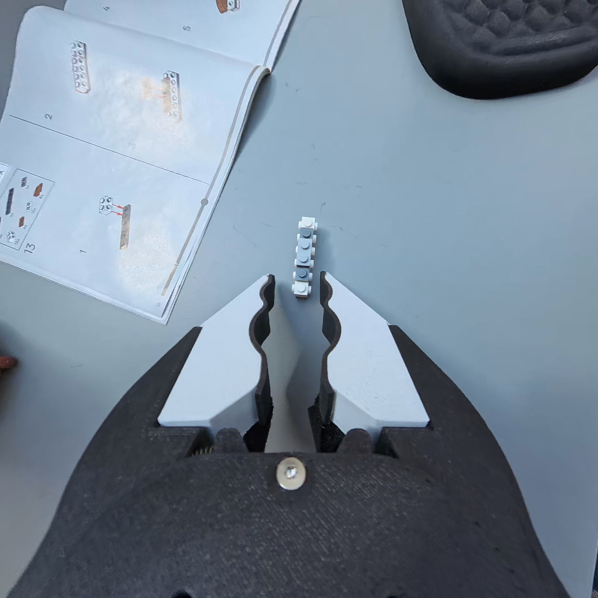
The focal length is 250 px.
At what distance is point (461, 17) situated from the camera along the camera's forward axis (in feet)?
0.517

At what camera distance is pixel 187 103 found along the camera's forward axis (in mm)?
175

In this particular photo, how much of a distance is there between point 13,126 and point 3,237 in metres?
0.085

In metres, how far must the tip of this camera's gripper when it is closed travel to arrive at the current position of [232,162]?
0.094

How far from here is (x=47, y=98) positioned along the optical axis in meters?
0.183

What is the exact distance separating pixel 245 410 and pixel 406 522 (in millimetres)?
43

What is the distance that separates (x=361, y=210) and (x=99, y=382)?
202mm

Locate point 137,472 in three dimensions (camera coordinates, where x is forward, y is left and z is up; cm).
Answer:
(5.4, 3.5, -3.7)

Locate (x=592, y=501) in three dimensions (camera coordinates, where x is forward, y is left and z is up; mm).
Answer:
(135, -158, -109)

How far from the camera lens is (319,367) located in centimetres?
15.4

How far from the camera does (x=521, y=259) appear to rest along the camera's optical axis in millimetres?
155

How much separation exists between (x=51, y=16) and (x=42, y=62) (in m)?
0.033

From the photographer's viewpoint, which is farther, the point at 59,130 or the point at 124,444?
the point at 59,130

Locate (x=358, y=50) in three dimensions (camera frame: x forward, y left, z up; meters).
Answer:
(0.180, -0.043, 0.178)

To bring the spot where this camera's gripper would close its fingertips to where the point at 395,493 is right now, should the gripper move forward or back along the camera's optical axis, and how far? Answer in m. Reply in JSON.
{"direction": "back", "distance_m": 0.106}

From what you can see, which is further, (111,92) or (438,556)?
(111,92)

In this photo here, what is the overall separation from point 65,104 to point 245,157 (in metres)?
0.139

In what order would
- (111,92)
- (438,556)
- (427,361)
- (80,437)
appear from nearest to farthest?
1. (438,556)
2. (427,361)
3. (80,437)
4. (111,92)

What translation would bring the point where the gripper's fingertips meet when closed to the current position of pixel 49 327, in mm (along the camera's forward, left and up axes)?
(13, 165, -33)

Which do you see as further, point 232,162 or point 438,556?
point 232,162

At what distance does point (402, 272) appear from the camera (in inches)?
6.24

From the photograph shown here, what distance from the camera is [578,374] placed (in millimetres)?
144

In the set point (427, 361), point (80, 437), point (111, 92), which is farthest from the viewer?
point (111, 92)

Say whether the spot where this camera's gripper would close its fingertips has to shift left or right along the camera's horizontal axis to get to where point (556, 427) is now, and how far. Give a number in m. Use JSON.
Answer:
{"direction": "right", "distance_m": 0.146}

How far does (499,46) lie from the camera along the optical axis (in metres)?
0.154

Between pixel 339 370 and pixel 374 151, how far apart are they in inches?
6.24

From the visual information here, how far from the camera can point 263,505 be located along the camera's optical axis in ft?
0.151
